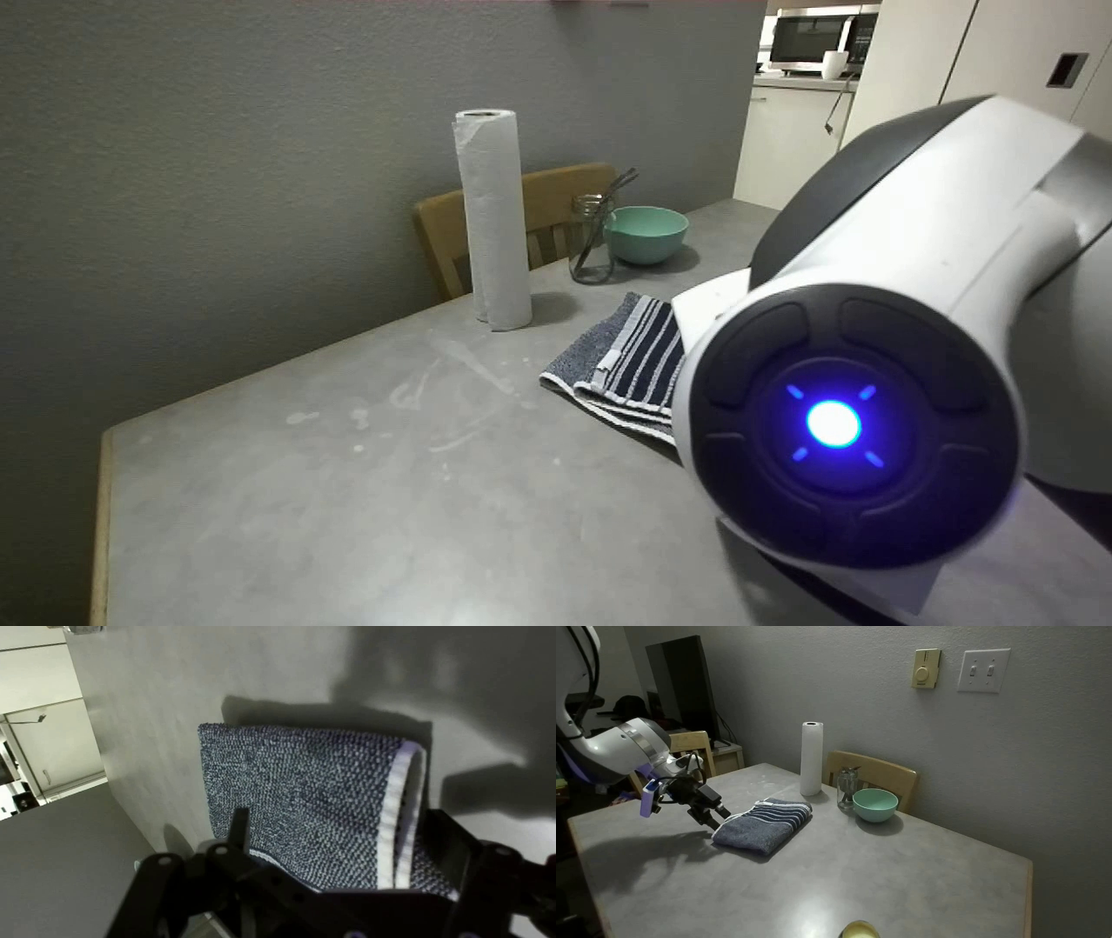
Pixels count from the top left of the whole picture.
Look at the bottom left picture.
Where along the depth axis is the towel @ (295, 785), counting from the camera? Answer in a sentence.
The towel @ (295, 785) is at a depth of 21.1 centimetres.
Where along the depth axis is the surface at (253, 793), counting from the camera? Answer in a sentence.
The surface at (253, 793) is at a depth of 25.1 centimetres.
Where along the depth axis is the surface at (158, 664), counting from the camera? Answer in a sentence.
The surface at (158, 664) is at a depth of 37.0 centimetres.
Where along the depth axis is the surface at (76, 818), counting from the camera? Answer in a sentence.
The surface at (76, 818) is at a depth of 89.6 centimetres.
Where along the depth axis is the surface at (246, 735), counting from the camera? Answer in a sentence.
The surface at (246, 735) is at a depth of 23.8 centimetres.
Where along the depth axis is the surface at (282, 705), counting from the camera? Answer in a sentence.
The surface at (282, 705) is at a depth of 24.1 centimetres.
